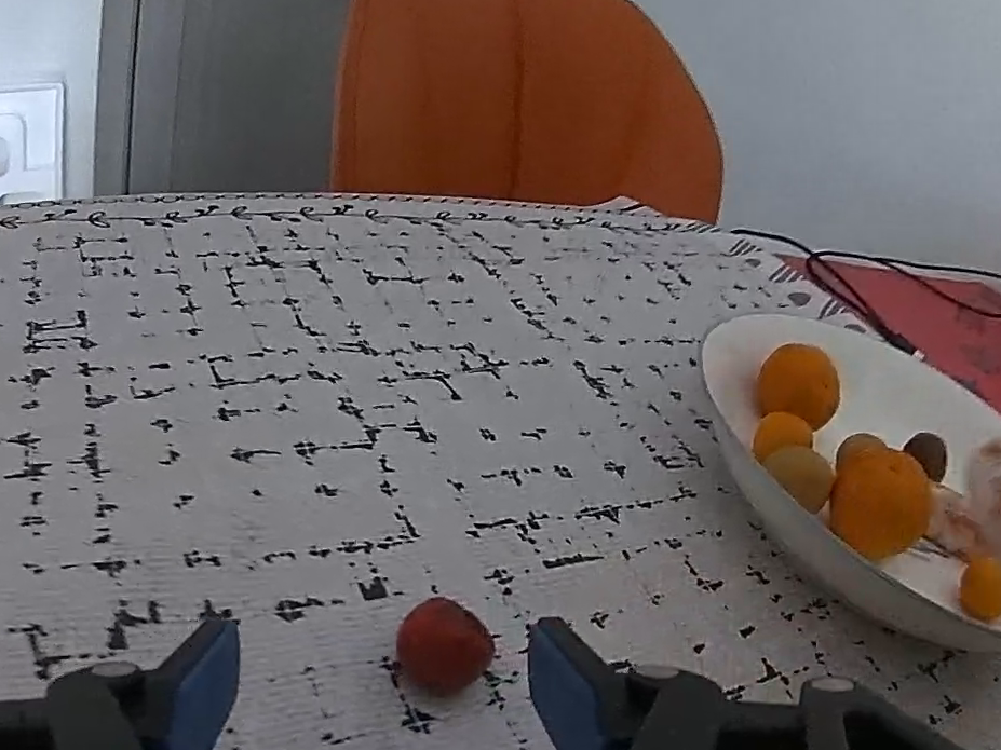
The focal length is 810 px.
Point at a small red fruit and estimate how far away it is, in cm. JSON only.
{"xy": [443, 644], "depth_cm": 18.9}
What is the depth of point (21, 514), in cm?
21.3
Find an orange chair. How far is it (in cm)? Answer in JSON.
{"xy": [527, 80], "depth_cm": 75.9}
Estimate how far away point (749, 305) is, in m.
0.446
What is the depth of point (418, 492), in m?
0.254
